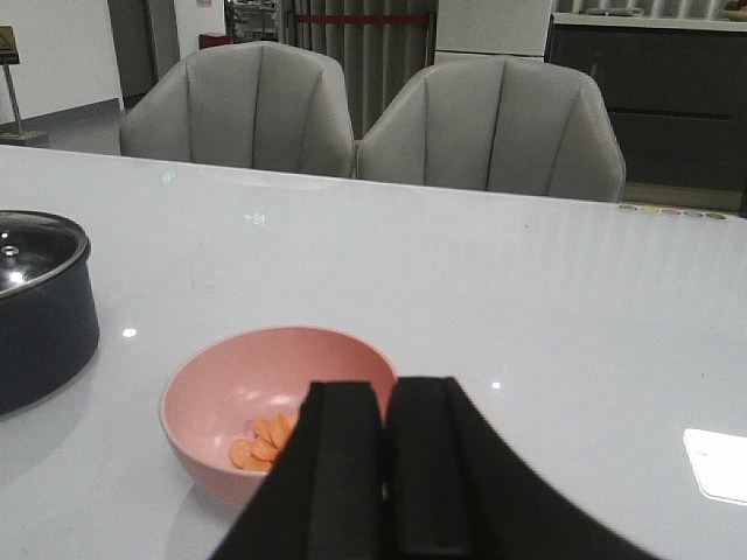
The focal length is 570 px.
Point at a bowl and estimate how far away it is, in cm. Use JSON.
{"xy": [255, 373], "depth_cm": 40.2}
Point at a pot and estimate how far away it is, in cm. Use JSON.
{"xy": [48, 309], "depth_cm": 38.4}
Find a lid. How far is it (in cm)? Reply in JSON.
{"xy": [42, 244], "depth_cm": 49.4}
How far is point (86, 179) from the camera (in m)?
0.877
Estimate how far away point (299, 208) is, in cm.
78.2
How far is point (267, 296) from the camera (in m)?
0.553
